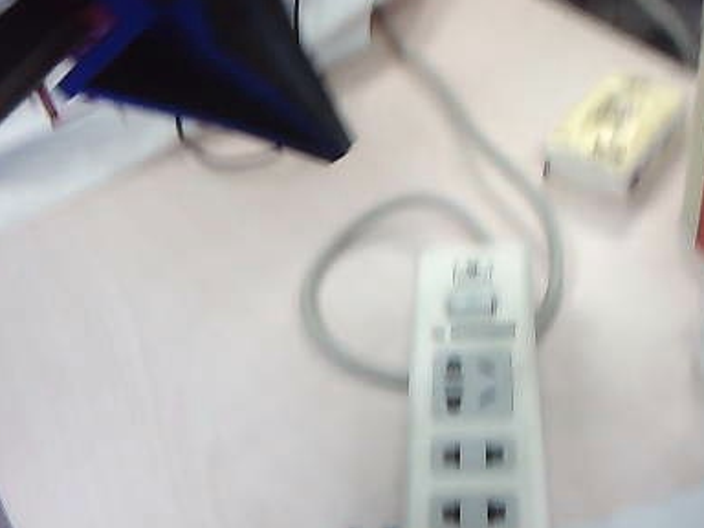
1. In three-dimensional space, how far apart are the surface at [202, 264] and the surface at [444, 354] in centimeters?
Best guess: 18.0 cm.
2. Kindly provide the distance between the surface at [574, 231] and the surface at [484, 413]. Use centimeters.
Somewhere around 14.6 cm.
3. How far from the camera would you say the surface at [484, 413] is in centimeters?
About 34.6 cm from the camera.
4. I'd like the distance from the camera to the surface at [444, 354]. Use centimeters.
It's 36.7 cm away.
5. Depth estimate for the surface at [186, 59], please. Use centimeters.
Depth: 25.7 cm.
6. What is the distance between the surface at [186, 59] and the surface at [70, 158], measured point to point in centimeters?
They're about 32.7 cm apart.
